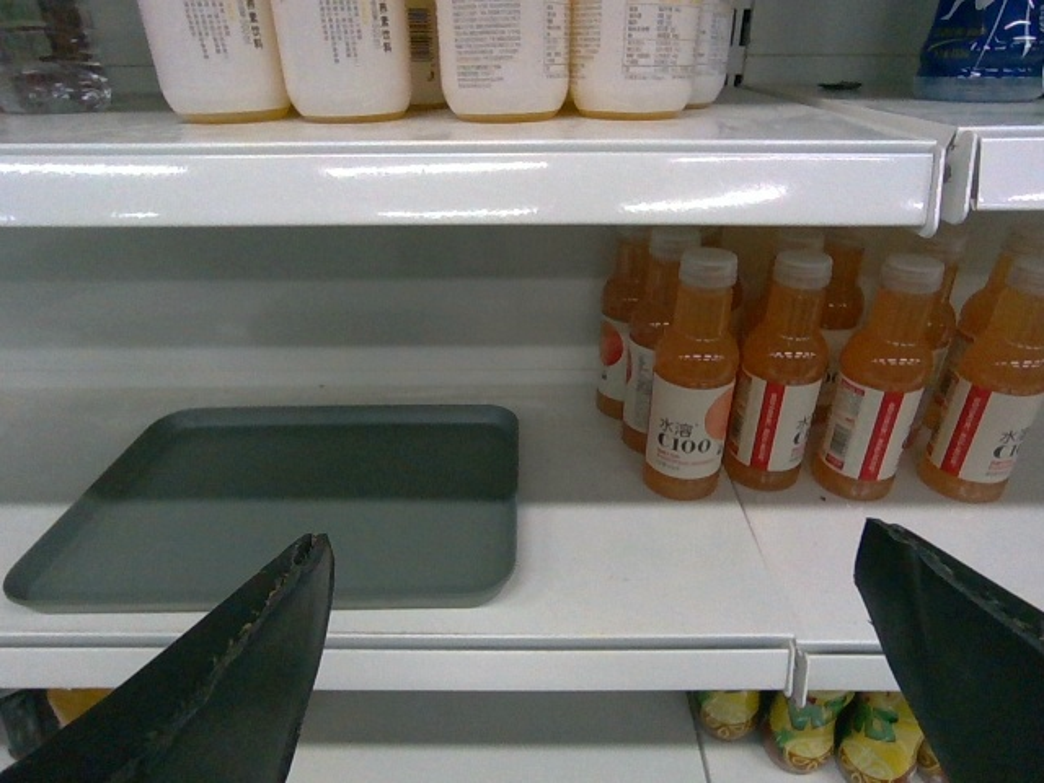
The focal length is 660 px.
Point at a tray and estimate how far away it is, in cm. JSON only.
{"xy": [136, 547], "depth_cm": 47.7}
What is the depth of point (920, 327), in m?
0.475
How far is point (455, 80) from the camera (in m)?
0.304
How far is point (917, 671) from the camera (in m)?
0.087
